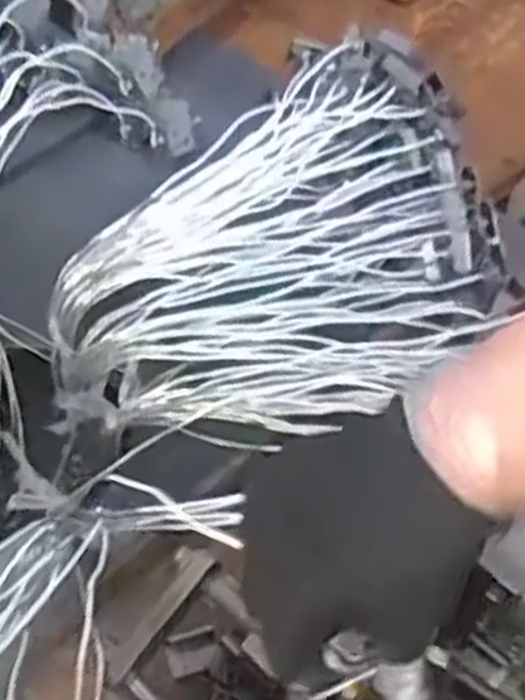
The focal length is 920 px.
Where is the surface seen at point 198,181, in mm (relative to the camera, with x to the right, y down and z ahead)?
(-46, -121, 681)

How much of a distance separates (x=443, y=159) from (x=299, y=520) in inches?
10.81

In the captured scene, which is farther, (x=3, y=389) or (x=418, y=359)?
(x=3, y=389)

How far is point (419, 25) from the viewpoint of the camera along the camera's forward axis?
961 millimetres

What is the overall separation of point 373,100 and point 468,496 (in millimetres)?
466

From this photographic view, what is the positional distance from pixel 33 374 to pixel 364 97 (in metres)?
0.336

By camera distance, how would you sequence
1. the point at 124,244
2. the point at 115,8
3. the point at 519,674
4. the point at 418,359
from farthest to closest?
the point at 115,8 → the point at 124,244 → the point at 418,359 → the point at 519,674

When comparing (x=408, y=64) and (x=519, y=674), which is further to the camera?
(x=408, y=64)

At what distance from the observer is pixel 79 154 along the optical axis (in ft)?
2.755

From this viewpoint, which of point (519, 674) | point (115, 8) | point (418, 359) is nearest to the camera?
point (519, 674)

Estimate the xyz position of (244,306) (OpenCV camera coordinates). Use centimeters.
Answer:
(-1.2, -2.8, 61.8)

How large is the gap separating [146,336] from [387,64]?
0.896 feet

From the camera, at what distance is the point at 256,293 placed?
0.625 m

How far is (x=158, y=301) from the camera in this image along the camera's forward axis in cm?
61.2

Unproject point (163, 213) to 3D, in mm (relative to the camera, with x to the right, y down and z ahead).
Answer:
(-71, -96, 668)

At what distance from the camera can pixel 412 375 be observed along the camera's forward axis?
59.4cm

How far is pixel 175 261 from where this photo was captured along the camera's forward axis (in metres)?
0.643

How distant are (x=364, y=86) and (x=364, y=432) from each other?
0.279 m

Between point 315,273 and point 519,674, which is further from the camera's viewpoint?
point 315,273

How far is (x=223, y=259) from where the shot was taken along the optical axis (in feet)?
2.106

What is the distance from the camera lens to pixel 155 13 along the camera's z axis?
2.946ft

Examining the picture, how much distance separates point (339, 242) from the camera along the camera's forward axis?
64.6 cm

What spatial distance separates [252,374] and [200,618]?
0.524ft
